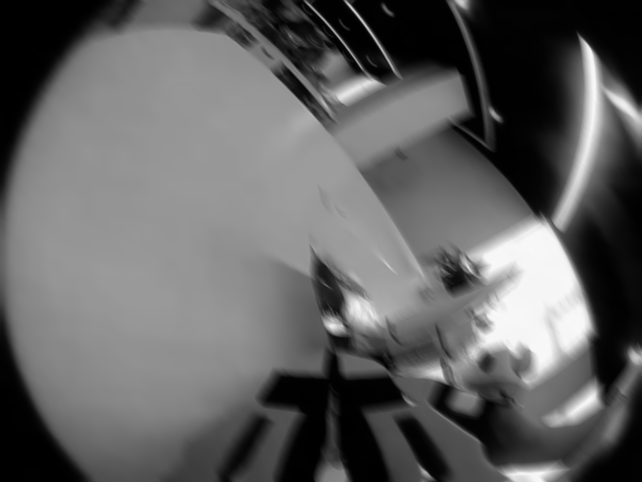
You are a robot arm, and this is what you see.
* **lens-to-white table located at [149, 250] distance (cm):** 7.6
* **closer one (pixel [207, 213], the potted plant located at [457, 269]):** pixel [207, 213]
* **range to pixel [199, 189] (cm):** 11.9
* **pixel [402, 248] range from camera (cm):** 103.8
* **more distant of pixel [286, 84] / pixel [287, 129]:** pixel [286, 84]
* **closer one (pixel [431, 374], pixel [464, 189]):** pixel [431, 374]
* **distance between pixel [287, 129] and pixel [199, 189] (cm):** 29.0
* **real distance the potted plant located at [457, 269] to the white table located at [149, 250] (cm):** 108.8
